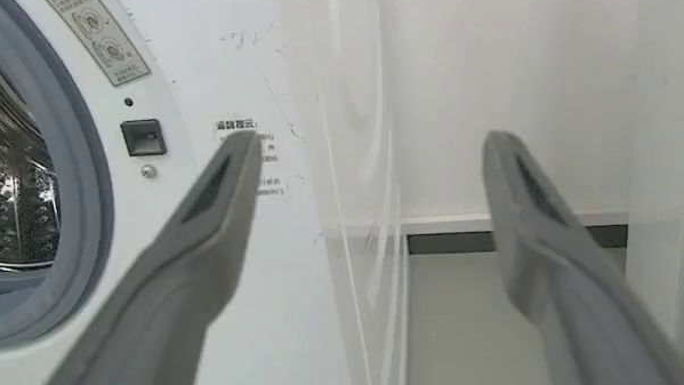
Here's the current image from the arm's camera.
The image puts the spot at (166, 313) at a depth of 3.0 inches.
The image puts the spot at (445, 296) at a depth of 34.5 inches.
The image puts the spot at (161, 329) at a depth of 3.0 inches.
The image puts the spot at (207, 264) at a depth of 3.4 inches.
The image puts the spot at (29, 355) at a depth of 17.7 inches.
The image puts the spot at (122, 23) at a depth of 11.6 inches.
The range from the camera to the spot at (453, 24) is 29.7 inches.
